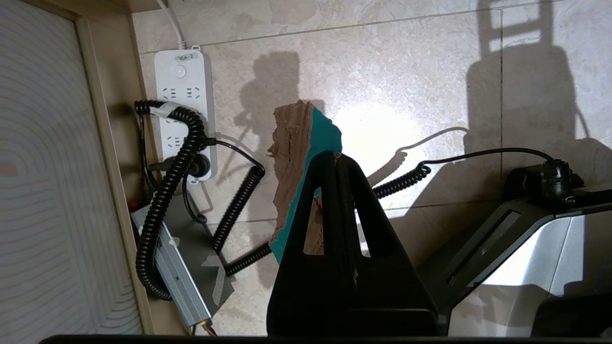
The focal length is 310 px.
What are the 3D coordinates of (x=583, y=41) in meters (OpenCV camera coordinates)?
(0.466, -0.224, 0.518)

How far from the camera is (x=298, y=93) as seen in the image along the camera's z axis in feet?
1.849

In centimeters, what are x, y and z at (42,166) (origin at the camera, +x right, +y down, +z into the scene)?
(-32.6, -1.0, 38.6)

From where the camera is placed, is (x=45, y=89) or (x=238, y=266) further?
(x=238, y=266)

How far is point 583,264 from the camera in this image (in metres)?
0.334

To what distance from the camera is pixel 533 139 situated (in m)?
0.550

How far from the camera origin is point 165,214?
1.603ft

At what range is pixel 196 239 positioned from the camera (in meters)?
0.568

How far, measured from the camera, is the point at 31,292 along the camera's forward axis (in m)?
0.360

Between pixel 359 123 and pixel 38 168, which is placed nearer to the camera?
pixel 38 168

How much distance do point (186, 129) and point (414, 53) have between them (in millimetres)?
420

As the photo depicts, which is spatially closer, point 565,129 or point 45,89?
point 45,89

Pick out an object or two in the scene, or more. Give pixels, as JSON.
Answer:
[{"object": "torn scrap", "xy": [299, 157]}]

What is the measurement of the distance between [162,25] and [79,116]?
0.733 ft

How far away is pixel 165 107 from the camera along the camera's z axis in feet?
1.726

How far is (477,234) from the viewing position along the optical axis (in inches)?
16.04

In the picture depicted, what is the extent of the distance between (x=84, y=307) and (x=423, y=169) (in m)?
0.524

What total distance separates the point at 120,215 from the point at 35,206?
144 millimetres
